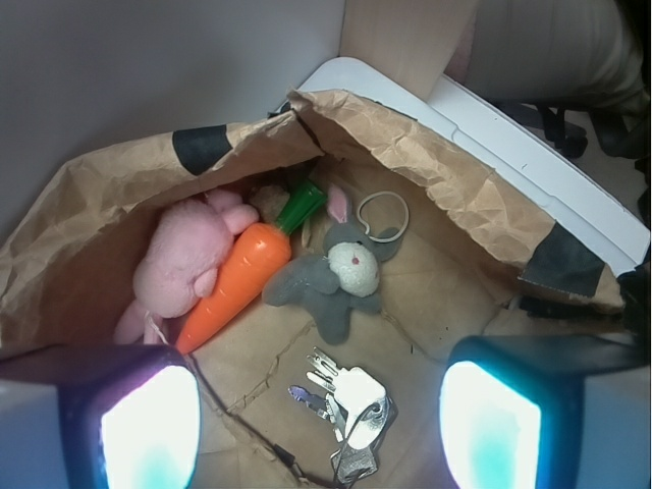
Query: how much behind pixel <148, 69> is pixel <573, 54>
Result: roughly 207 millimetres
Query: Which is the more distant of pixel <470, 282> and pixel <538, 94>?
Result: pixel <538, 94>
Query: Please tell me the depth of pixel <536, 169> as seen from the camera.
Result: roughly 237 millimetres
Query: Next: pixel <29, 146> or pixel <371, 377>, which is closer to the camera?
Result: pixel <29, 146>
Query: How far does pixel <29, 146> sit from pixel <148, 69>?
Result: roughly 54 millimetres
